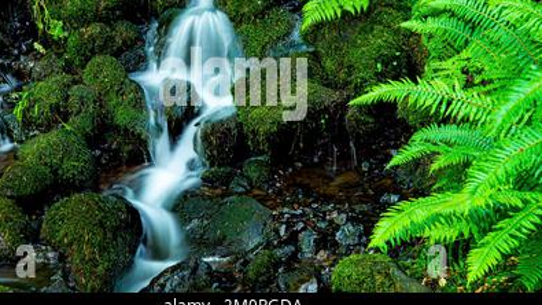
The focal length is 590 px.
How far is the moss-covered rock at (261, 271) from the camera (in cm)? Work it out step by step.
Edge pixels: (261, 250), (261, 288)
Actual size: about 29.9 cm
Size in the image = 288 - 250 = 38 px
Depth = focal length * actual size / size in the image = 590 * 29.9 / 38 = 464.2 cm
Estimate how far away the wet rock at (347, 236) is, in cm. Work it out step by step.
Edge pixels: (335, 236), (364, 236)
Actual size: about 24.6 cm
Size in the image = 364 - 335 = 29 px
Depth = focal length * actual size / size in the image = 590 * 24.6 / 29 = 500.5 cm
